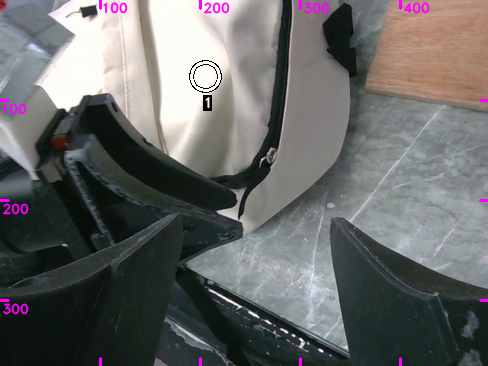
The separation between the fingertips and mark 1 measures 17.1 centimetres.
